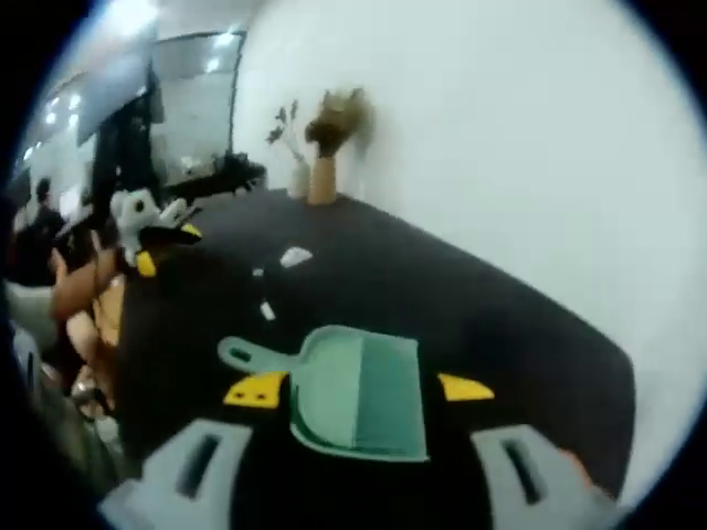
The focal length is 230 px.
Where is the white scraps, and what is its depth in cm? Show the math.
Position in the image: (295, 257)
Edges: (279, 262), (308, 250)
Apparent size = √((308 − 279)² + (262 − 250)²) = 31 px
Actual size ≈ 5.5 cm
Depth = focal length × actual size ÷ apparent size = 230 × 5.5 ÷ 31 = 40.8 cm
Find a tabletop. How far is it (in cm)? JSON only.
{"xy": [486, 320], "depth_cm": 29.7}
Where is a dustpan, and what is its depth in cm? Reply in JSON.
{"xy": [359, 389], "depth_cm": 18.9}
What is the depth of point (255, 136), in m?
1.332
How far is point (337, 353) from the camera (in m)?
0.217
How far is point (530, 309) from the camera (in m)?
0.321
